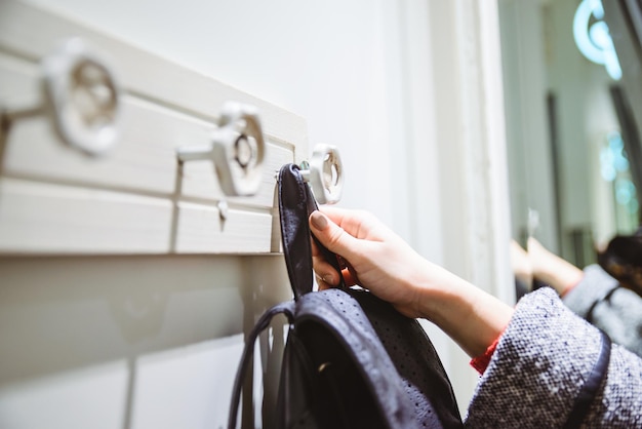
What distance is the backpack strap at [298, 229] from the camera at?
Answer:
I'd say 28.0 inches.
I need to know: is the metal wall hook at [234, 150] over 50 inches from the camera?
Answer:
no
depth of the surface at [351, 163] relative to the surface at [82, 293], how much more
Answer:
The gap is 12.9 inches.
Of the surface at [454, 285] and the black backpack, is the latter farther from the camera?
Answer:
no
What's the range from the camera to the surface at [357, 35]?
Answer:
The depth is 37.4 inches.
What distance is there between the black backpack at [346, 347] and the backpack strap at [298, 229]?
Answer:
approx 5.3 inches
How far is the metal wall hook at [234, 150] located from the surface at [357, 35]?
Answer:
It comes to 15.1 inches.
